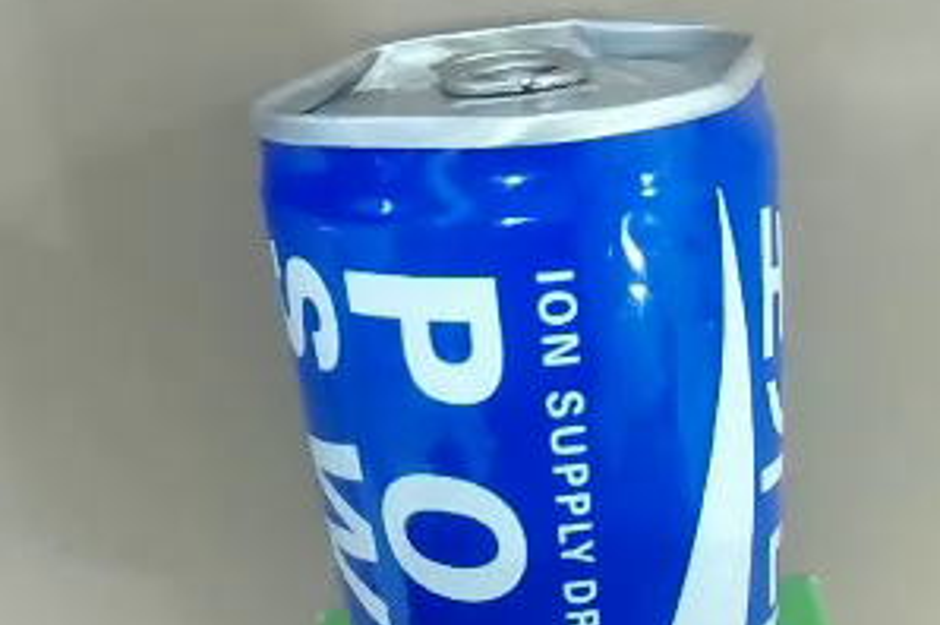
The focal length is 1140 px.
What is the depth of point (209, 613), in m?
0.173
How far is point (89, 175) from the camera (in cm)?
14.6
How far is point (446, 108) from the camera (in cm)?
9.3
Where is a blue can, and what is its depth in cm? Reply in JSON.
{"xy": [525, 222], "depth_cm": 9.0}
